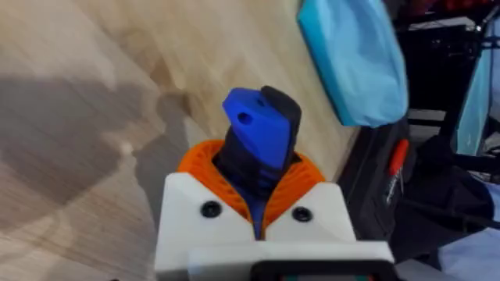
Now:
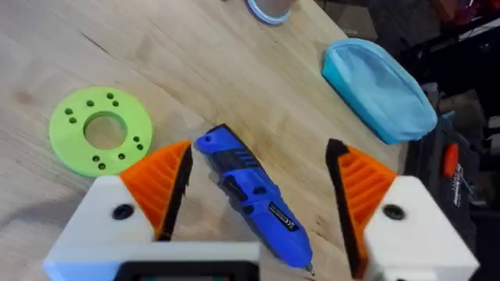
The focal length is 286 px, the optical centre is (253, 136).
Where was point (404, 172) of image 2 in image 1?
[348, 158]
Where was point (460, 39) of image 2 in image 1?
[414, 28]
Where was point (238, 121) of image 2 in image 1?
[165, 50]
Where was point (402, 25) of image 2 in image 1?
out of view
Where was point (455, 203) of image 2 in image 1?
[387, 200]
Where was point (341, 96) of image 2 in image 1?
[312, 54]
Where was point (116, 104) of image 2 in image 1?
out of view
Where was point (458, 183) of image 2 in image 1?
[395, 180]
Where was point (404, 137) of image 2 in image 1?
[363, 122]
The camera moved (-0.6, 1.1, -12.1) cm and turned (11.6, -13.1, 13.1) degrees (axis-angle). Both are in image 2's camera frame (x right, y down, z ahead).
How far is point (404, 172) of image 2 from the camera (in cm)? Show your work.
Match in image 1: (348, 158)
Lens distortion: small
With the camera's turn undone = (348, 158) rotated by (-11.6, 13.1, -13.1) degrees = (442, 190)
Parallax in x = 442 - 404 = 38 px
Pixels from centre = 442 - 253 = 189 px
Depth = (focal length * move right - pixels from centre * move ahead) / parallax = (286 * (-0.6) - 189 * (-12.1)) / 38 = (-171.6 - (-2286.9)) / 38 = 2115.3 / 38 = 55.7 cm
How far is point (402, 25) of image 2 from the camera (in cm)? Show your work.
Match in image 1: out of view, so can't triangulate
Depth by eye: about 251.7 cm
